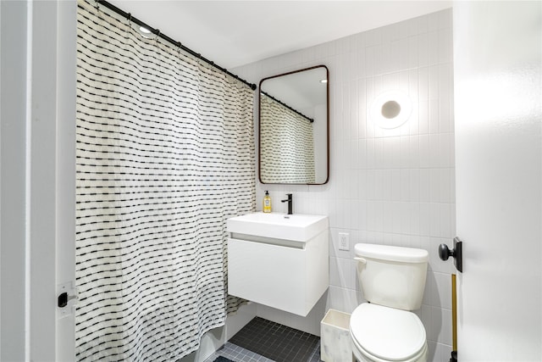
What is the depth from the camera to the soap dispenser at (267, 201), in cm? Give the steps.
Edges: (267, 190), (267, 212)
Actual span parallel to the image plane ~ 20.0 cm
Apparent span = 212 - 190 = 22 px
Focal length ~ 230 px
Depth = focal length * actual span / apparent span = 230 * 20.0 / 22 = 209.1 cm
